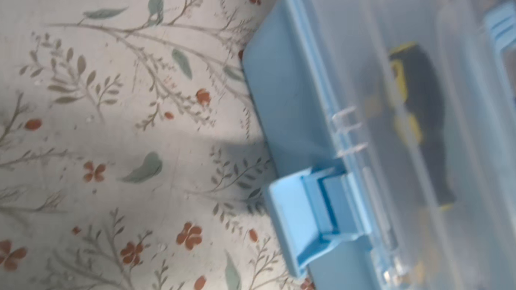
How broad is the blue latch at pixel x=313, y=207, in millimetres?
45 millimetres.
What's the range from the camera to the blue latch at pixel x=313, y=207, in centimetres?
15.1 centimetres.
